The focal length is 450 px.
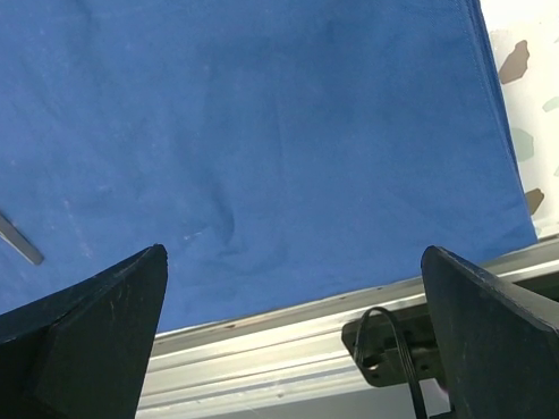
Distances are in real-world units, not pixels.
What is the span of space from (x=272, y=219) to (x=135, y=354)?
0.578ft

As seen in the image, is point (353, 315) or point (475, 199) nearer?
point (475, 199)

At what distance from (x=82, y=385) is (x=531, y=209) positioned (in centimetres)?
26.2

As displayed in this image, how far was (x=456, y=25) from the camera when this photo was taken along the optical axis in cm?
20.0

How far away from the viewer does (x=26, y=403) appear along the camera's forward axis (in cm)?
7.5

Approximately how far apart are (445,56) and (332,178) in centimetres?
9.3

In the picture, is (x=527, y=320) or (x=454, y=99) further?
(x=454, y=99)

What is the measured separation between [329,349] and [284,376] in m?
0.057

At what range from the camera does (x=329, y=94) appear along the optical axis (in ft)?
0.787

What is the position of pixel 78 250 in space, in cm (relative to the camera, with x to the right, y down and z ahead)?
(-15.1, 3.1, 34.1)

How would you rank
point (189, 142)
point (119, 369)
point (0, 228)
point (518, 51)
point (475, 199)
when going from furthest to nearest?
point (0, 228) > point (189, 142) > point (475, 199) > point (518, 51) > point (119, 369)

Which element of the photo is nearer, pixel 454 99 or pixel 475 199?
pixel 454 99

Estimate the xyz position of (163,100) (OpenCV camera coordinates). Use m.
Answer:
(-0.066, -0.063, 0.258)

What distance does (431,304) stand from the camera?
0.139 metres

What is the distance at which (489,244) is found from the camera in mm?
256

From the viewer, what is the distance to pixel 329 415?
0.412m

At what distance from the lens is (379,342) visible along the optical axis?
13.24 inches

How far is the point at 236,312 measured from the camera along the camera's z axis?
34.7cm

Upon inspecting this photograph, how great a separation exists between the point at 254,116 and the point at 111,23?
0.295 ft

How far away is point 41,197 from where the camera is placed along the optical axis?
31.4 centimetres

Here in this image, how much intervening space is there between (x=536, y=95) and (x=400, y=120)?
0.073 meters

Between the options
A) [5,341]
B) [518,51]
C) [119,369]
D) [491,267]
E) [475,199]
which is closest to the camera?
[5,341]

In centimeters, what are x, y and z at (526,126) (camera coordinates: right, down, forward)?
(13.6, -4.6, 23.8)
